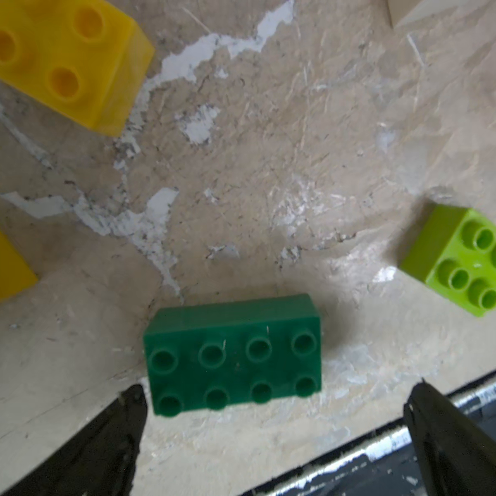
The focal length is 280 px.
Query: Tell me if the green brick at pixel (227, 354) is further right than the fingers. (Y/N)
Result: N.
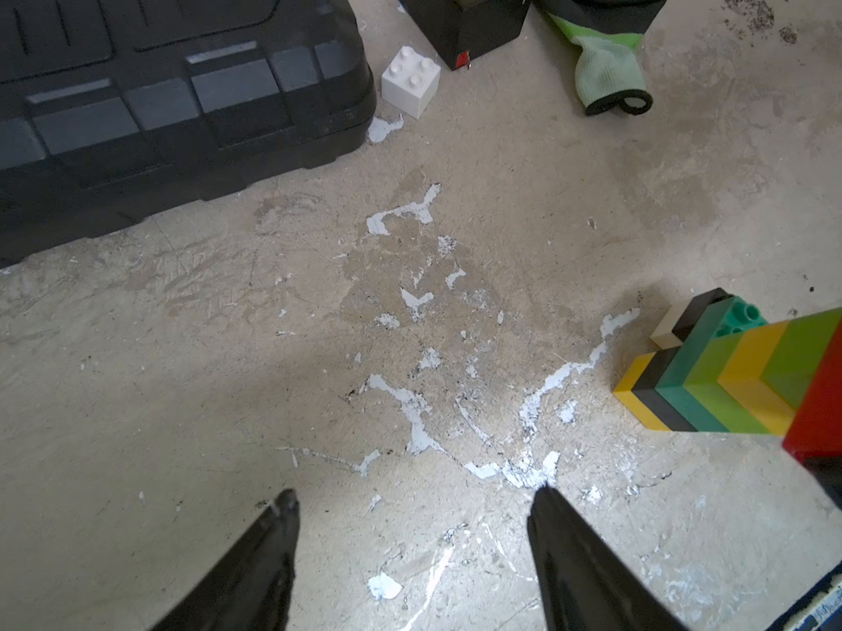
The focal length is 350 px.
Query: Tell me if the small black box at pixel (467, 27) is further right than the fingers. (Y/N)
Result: Y.
